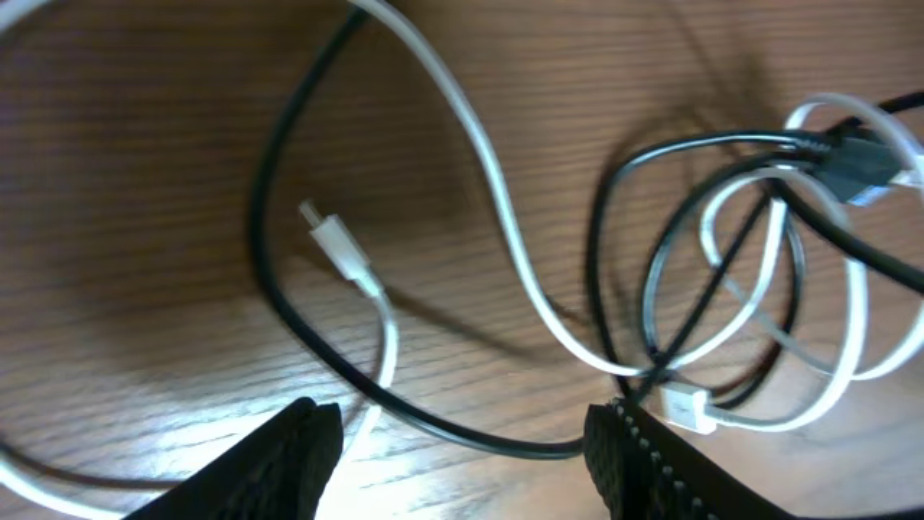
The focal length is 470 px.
Operator: Tell me how far the end effector's fingertips are from the plug at pixel [685, 397]. Give it in m. Roughly is fine. Return JSON.
Robot: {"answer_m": 0.11}
